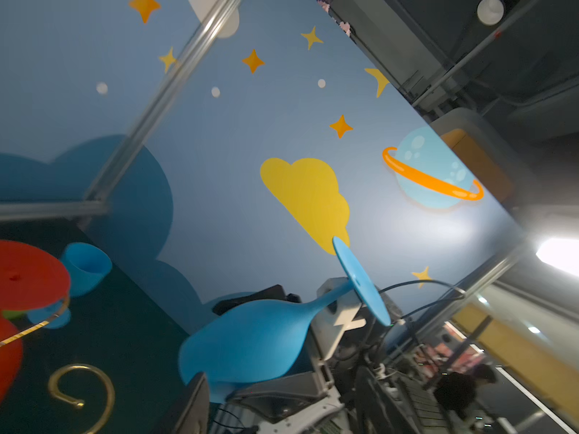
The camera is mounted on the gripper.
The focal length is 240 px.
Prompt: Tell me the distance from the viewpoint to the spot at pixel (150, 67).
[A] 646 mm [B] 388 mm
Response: A

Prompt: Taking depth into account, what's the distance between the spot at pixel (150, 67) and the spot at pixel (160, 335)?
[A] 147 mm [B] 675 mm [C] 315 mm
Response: B

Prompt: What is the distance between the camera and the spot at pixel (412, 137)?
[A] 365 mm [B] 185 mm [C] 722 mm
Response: C

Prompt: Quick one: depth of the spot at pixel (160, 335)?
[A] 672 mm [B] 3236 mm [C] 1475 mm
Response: A

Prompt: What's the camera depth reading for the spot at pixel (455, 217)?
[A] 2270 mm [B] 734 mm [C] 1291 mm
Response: B

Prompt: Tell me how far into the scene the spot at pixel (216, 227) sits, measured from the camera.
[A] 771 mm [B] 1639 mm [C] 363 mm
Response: A

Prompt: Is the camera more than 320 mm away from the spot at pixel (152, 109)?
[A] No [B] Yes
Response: B

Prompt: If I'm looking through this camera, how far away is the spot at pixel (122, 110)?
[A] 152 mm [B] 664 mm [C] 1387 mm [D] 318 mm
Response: B

